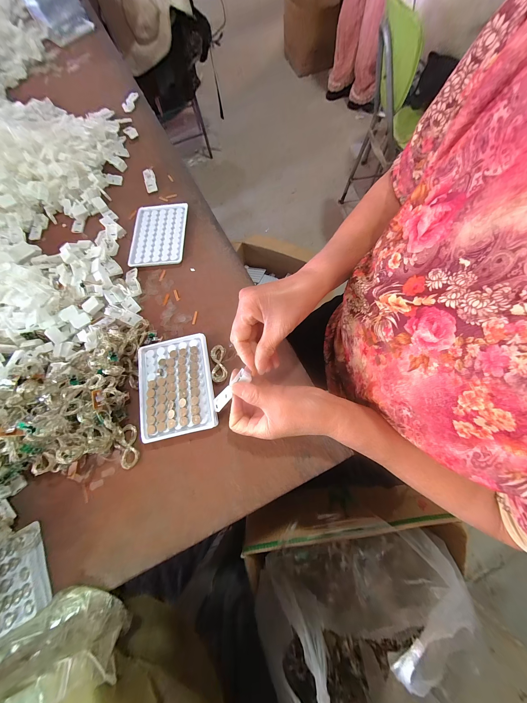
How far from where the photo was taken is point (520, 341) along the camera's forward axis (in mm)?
137

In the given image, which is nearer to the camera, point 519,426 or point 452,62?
point 519,426

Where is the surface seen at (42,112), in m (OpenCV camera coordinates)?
(-0.524, -0.567, 0.544)

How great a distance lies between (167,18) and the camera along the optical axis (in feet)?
3.074

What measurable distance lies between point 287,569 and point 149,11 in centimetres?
187.6

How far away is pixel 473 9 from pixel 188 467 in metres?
1.559

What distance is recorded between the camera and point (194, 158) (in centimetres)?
148.5

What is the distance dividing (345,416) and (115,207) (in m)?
0.546

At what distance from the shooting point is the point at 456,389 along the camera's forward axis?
0.574 feet

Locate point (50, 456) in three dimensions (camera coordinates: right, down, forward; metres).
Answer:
(-0.256, 0.126, 0.276)

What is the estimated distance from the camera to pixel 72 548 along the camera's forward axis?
0.277 metres

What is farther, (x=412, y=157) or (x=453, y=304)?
(x=412, y=157)

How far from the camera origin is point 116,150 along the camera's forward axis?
0.476 metres

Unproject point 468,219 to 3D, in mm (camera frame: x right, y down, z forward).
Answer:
(138, -88, 154)

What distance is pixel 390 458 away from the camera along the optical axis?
241 millimetres

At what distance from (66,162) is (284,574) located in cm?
91.9

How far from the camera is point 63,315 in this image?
346mm

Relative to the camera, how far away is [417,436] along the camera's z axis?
0.229m

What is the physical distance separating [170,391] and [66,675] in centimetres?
26.4

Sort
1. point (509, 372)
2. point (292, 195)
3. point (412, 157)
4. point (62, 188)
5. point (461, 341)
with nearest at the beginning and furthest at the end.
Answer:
point (509, 372) < point (461, 341) < point (412, 157) < point (62, 188) < point (292, 195)

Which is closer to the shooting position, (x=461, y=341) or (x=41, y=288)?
(x=461, y=341)

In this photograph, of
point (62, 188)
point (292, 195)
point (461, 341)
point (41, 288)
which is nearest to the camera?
point (461, 341)

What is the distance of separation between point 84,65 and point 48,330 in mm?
797
